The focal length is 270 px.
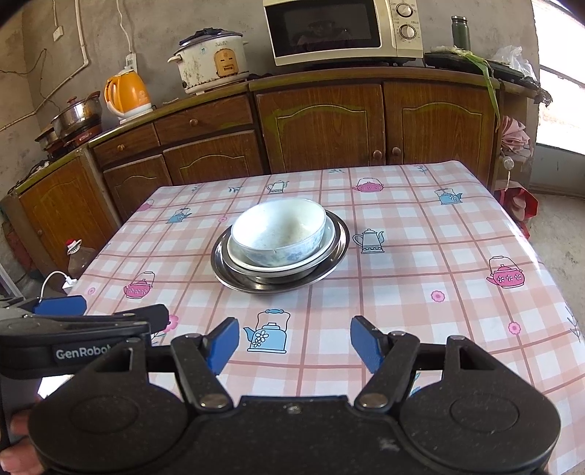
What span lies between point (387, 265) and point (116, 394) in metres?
0.356

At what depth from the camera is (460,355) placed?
2.86 inches

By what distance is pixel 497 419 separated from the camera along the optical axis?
39 millimetres

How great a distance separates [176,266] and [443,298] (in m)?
0.414

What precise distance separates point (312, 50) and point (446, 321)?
76.0 cm

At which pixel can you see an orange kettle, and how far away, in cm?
[128, 93], 79.2 cm

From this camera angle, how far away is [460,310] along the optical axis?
0.913ft

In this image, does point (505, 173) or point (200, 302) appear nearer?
point (200, 302)

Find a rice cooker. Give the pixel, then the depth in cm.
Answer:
[210,62], 72.2 cm

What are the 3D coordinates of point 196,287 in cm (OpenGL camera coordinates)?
(-14.7, -4.6, -39.4)

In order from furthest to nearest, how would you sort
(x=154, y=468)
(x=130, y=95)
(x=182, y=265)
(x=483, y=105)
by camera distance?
(x=130, y=95) → (x=483, y=105) → (x=182, y=265) → (x=154, y=468)

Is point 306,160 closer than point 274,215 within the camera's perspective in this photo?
No

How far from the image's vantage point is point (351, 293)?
1.096 feet

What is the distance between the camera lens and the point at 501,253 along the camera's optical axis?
326 mm

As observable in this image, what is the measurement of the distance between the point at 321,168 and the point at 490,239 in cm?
54.5

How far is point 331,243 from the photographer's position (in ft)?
1.098

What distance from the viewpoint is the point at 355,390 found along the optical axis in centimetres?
23.8

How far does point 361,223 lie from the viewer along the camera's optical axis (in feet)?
1.468

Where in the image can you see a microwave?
[342,31]

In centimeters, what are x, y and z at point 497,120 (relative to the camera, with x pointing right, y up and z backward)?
(60.0, 40.3, -55.6)
